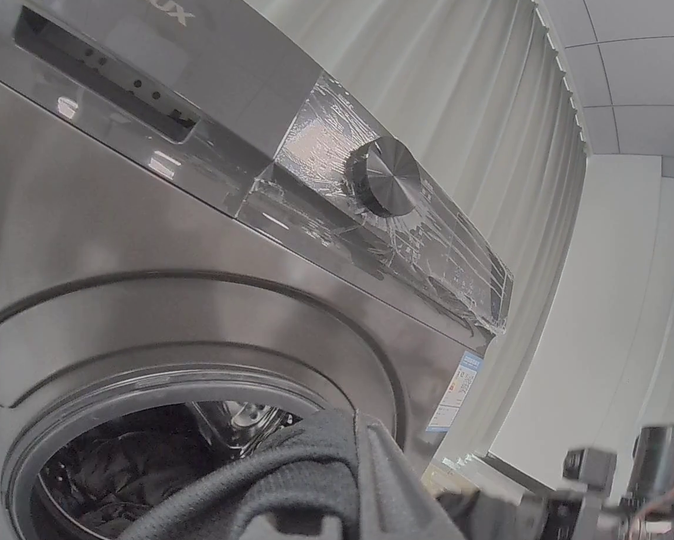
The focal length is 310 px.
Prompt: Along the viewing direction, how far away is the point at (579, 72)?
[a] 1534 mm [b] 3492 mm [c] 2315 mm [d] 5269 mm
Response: a

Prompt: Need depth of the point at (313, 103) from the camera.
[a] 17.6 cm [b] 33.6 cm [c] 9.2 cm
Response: a

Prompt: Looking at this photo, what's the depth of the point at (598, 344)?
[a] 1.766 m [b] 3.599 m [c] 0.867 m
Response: a

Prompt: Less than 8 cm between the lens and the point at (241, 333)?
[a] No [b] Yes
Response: a

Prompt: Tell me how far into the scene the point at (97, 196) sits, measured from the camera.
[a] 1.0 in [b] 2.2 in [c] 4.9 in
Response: c

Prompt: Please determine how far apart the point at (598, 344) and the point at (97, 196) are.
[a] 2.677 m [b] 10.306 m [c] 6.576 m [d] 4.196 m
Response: a

